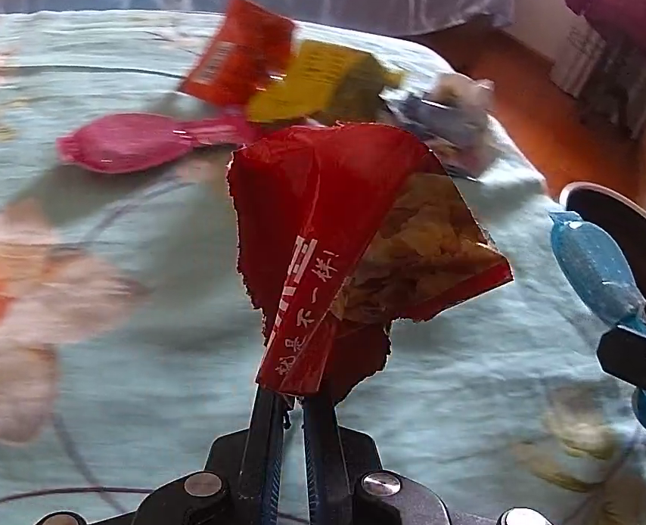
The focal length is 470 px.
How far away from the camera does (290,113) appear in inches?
8.58

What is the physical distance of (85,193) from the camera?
18.1cm

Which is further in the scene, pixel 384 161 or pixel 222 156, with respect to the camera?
pixel 222 156

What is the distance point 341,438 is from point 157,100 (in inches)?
8.52

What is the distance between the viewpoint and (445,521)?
0.067 m

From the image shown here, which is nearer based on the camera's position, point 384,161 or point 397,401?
point 384,161

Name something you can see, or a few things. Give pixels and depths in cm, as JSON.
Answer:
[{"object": "red snack bag", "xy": [340, 265], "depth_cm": 8.7}]

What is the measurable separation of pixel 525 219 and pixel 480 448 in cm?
14.4

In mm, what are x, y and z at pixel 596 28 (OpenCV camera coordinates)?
(1324, -1116, 1750)

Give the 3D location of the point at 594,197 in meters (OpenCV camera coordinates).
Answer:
(0.233, -0.057, 0.349)

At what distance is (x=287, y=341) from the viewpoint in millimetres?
88

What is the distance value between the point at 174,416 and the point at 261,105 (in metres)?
0.161

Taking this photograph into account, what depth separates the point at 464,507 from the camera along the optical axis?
0.428 ft

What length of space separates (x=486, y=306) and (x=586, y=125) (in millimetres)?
2092

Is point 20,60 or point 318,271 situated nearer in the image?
point 318,271

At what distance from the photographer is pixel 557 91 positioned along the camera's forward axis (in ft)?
6.612

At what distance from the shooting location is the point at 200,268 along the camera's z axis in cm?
16.9

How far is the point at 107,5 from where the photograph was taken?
14.87 inches
